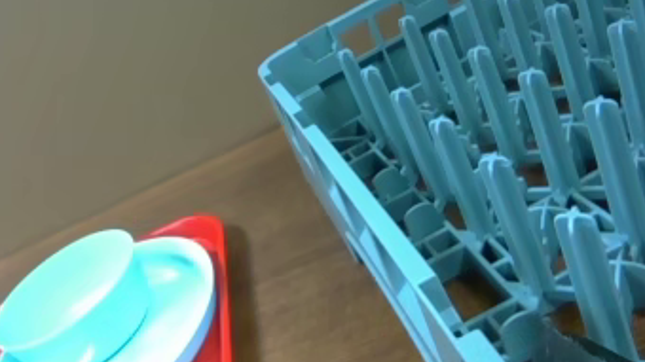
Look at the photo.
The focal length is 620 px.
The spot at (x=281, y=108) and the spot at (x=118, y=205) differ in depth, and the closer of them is the spot at (x=281, y=108).
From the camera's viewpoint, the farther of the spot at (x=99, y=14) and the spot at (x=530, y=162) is the spot at (x=99, y=14).
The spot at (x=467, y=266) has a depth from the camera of 36 centimetres.
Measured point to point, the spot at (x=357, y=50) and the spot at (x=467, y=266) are 23 centimetres apart.
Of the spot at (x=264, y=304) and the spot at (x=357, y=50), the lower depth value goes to the spot at (x=264, y=304).
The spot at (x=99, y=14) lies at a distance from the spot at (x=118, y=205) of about 21 centimetres.
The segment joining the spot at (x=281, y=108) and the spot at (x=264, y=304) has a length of 13 centimetres.
